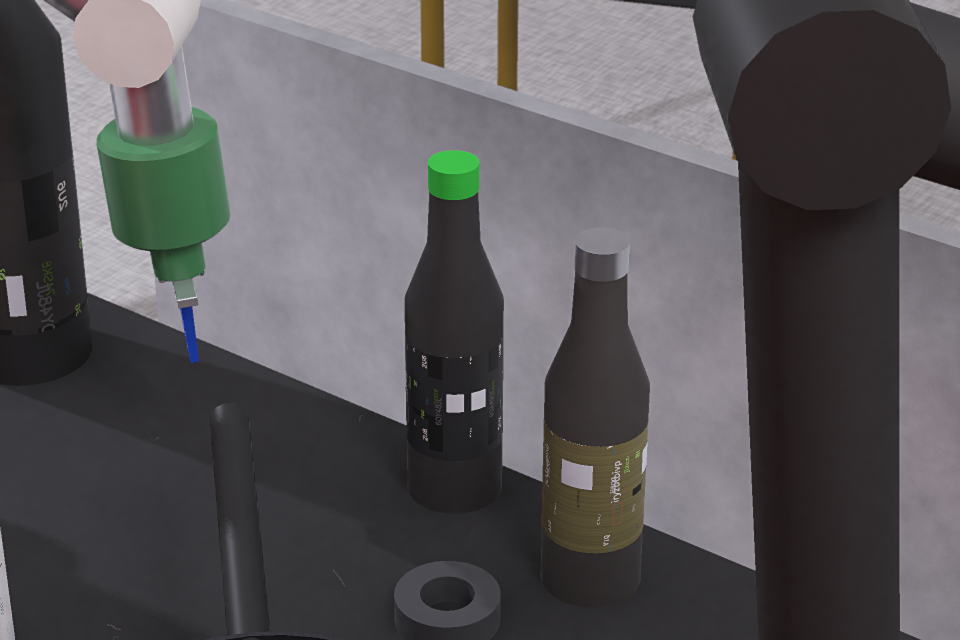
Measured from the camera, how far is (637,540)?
1.340m

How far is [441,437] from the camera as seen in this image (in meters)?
1.398

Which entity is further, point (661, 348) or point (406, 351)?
point (661, 348)

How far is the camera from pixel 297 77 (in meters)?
1.715

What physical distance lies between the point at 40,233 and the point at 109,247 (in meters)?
1.516

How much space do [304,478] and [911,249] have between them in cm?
41.2

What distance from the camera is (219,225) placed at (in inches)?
53.37

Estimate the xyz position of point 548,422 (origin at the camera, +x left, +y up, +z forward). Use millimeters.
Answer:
(-39, -58, 1301)

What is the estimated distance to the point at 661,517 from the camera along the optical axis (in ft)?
5.530

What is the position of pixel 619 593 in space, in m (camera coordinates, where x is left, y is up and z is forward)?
(-0.082, -0.161, 1.348)

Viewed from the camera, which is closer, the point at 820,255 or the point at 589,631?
the point at 820,255

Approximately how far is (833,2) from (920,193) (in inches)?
99.03

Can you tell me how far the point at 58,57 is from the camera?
146.2 centimetres

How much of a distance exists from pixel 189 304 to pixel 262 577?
22.8cm

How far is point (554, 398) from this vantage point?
1287 mm

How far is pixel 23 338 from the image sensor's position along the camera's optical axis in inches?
60.24

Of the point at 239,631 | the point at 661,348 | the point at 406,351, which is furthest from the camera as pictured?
the point at 661,348

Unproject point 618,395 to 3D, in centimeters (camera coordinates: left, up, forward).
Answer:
(-7.7, -4.2, 127.6)

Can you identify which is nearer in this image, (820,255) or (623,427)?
(820,255)

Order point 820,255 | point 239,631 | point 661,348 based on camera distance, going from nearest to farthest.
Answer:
point 820,255, point 239,631, point 661,348

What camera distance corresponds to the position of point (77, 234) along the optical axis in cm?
153.1

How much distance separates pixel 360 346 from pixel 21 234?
0.381 metres

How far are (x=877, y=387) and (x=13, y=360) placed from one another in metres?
0.905
